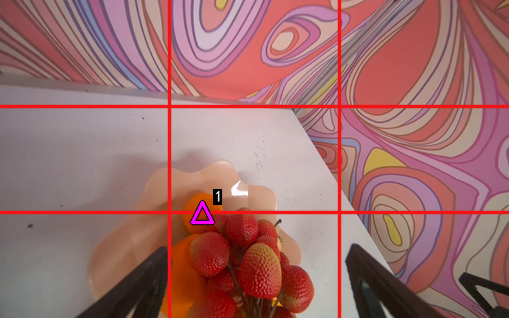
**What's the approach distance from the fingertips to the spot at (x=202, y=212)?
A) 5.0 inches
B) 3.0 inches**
A

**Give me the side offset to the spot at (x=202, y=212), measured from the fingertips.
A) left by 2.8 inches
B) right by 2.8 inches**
A

